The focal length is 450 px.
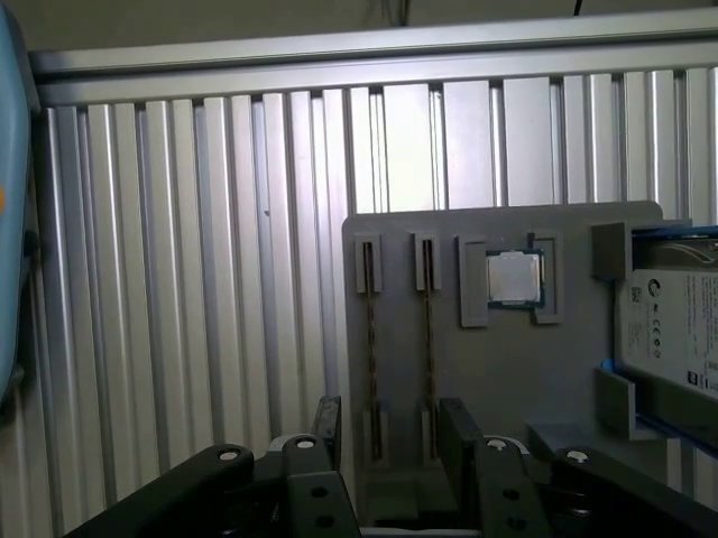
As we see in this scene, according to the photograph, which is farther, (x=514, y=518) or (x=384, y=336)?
(x=384, y=336)

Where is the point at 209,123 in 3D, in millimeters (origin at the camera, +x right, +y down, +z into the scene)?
(-100, -100, 294)

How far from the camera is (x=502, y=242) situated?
283 millimetres

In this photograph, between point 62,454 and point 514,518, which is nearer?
point 514,518

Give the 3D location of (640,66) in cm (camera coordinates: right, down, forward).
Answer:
(18.2, -13.5, 28.5)

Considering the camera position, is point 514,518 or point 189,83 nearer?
point 514,518

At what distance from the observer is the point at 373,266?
0.904 feet

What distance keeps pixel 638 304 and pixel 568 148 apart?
0.353 ft

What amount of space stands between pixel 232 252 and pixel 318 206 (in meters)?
0.065

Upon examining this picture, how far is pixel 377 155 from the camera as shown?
29.2 cm

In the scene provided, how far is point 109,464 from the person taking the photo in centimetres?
30.5

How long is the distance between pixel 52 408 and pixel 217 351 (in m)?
0.124

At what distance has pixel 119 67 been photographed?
0.964ft

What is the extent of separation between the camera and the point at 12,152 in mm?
260

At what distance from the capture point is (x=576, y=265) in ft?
0.929

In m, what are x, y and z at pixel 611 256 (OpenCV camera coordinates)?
(0.149, -0.010, 0.260)

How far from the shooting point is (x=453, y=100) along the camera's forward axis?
0.289m

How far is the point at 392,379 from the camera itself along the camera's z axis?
11.37 inches

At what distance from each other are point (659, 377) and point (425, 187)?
0.567ft

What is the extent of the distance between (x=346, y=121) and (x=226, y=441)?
231 millimetres

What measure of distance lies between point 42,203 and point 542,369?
353mm
